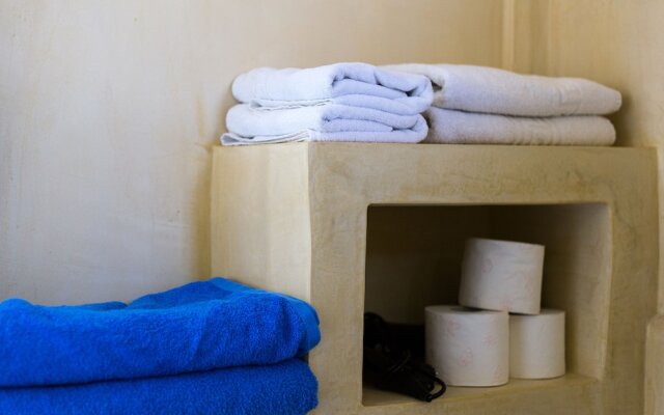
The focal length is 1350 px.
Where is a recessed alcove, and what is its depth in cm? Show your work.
Position in the image: (437, 259)
Edge pixels: (366, 257), (609, 282)
Size in the image = √((609 − 366)² + (282 − 257)²) = 244 px
Physical size ≈ 34.2 cm
Depth = focal length × physical size / size in the image = 1350 × 34.2 / 244 = 189.2 cm
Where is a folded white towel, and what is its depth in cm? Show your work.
Position in the image: (514, 92)
Edge pixels: (385, 67), (619, 105)
Size in the image = √((619 − 385)² + (105 − 67)²) = 237 px
Physical size ≈ 29.9 cm
Depth = focal length × physical size / size in the image = 1350 × 29.9 / 237 = 170.3 cm
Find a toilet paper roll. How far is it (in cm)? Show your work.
Position in the image: (501, 276)
Edge pixels: (462, 270), (541, 281)
Size in the image = √((541 − 462)² + (281 − 270)²) = 80 px
Physical size ≈ 10.2 cm
Depth = focal length × physical size / size in the image = 1350 × 10.2 / 80 = 172.1 cm
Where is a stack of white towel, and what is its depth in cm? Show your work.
Position in the image: (515, 107)
Edge pixels: (384, 67), (616, 109)
Size in the image = √((616 − 384)² + (109 − 67)²) = 236 px
Physical size ≈ 29.8 cm
Depth = focal length × physical size / size in the image = 1350 × 29.8 / 236 = 170.5 cm
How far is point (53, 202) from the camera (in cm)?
166.8
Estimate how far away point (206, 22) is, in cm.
174.5
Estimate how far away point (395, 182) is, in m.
1.58
